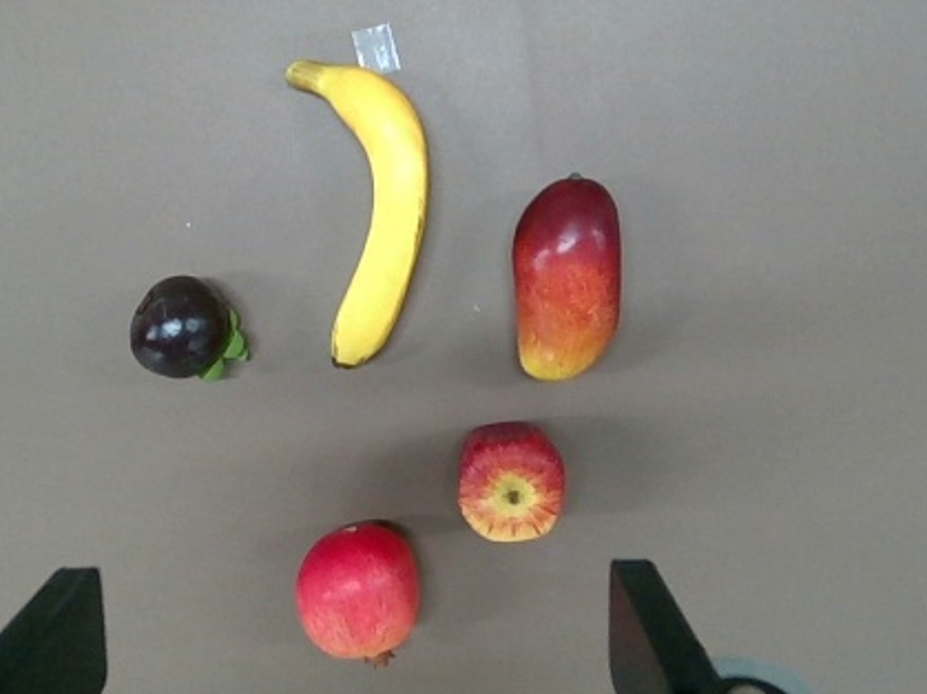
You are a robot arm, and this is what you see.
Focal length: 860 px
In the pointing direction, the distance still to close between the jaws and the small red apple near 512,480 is 32.2 centimeters.
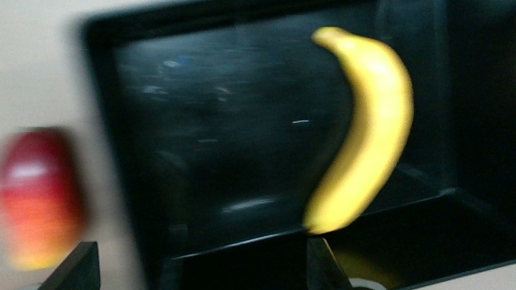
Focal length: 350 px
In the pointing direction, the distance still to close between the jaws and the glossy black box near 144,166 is 15.9 centimeters.
